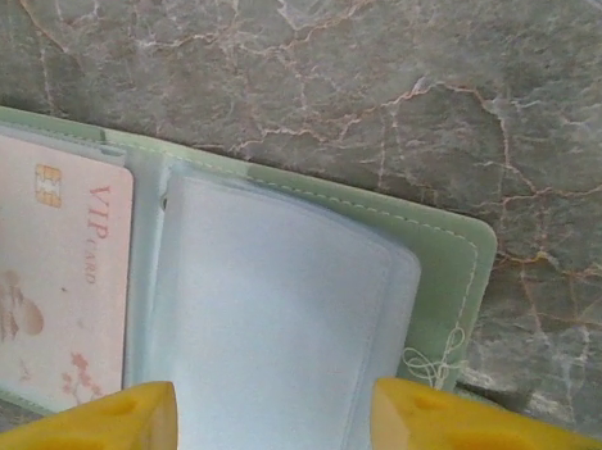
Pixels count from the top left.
depth to the credit card at x=53, y=282	14.8 centimeters
distant one of the card holder at x=455, y=292, the point at x=48, y=266	the point at x=48, y=266
distance from camera to the point at x=330, y=212	12.0 centimeters
the point at x=107, y=26 depth	12.8 centimeters
estimated depth of the point at x=496, y=191	10.8 centimeters
